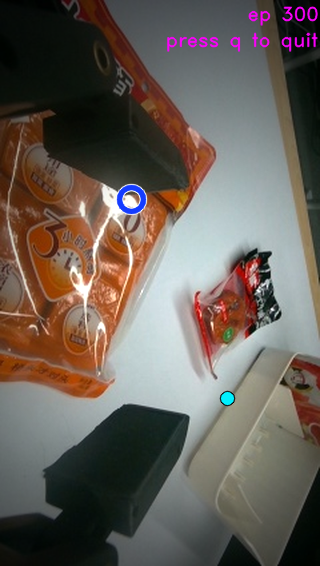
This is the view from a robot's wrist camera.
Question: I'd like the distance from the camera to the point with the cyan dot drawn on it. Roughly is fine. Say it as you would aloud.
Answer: Thirty-nine centimetres

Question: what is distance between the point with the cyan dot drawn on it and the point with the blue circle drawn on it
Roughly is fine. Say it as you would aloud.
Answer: Thirty centimetres

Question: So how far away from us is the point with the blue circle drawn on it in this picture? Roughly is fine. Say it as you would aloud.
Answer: Twenty-two centimetres

